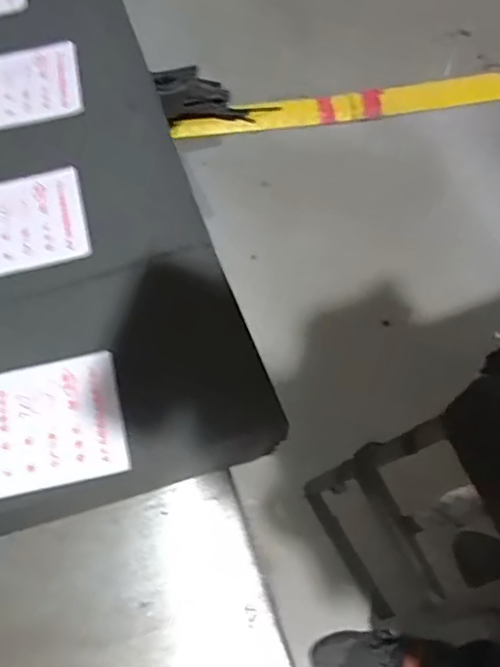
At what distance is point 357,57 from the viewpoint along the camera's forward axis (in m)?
1.941

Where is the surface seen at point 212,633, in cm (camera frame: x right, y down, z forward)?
(-2.5, 18.8, 34.3)

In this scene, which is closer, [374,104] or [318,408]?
[318,408]

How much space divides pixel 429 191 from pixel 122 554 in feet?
4.410

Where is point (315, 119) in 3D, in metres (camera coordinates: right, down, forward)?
(0.161, -0.566, 1.596)

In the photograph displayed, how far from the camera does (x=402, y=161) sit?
4.936 feet

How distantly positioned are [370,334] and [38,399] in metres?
1.111

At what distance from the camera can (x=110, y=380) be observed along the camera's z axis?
0.337 m

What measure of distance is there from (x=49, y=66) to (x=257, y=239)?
96.2 centimetres

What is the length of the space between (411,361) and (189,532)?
1078mm

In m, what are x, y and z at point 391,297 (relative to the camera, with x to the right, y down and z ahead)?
(0.316, -0.076, 1.380)

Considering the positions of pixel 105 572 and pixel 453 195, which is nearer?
pixel 105 572

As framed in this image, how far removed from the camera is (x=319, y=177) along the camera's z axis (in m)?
1.445

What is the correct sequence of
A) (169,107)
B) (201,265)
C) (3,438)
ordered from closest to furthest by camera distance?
(3,438) < (201,265) < (169,107)

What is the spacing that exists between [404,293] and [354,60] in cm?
95.7

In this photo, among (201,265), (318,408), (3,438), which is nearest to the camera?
(3,438)

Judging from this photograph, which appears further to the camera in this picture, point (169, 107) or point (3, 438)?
point (169, 107)

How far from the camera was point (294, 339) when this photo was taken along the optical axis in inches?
53.01

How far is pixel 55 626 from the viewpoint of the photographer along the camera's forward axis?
13.03 inches

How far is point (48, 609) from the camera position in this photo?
333 millimetres

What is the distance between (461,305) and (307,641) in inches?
32.14

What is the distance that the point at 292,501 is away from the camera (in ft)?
3.838

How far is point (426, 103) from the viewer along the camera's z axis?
1.669 metres
